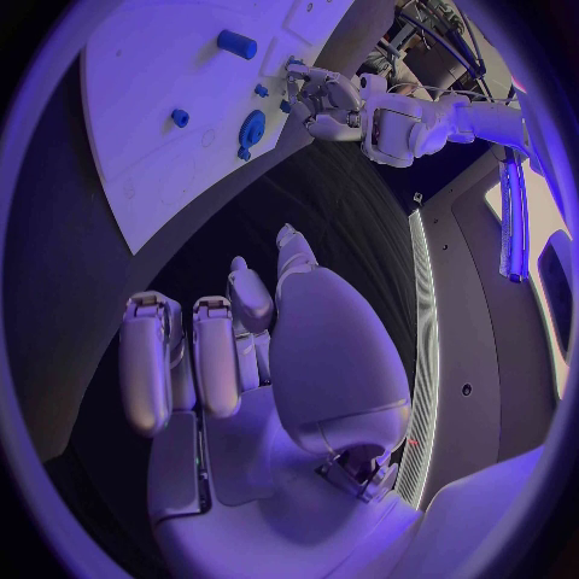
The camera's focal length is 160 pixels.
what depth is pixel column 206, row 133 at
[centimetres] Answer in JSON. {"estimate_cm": 15.8}
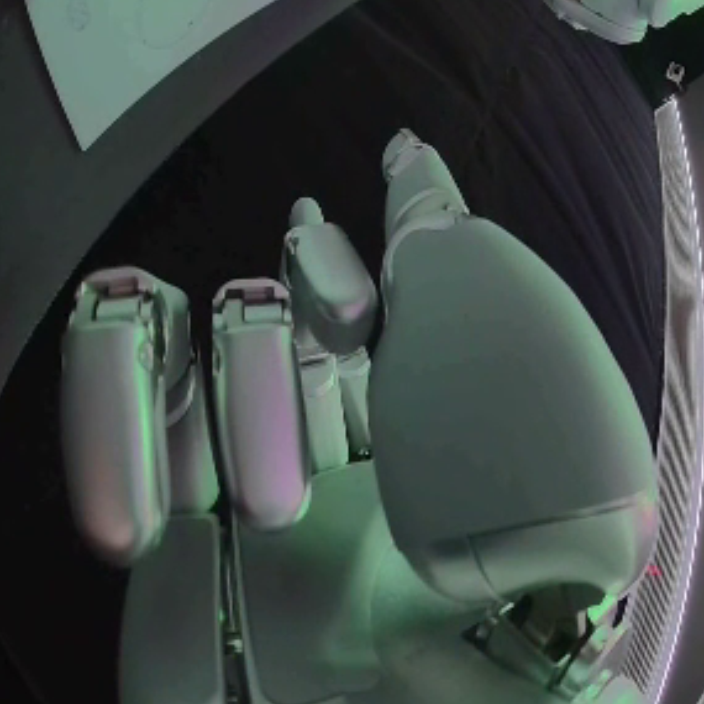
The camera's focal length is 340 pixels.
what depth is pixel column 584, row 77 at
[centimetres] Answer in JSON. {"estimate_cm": 121.9}
